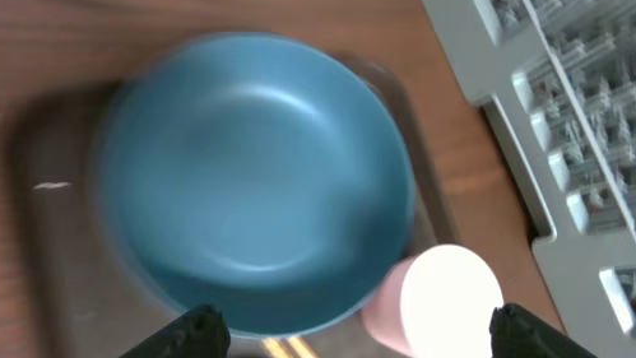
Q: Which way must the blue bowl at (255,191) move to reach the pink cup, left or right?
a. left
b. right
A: b. right
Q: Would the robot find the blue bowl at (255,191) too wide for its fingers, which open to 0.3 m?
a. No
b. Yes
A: a. No
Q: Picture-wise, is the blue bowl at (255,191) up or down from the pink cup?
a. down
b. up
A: b. up
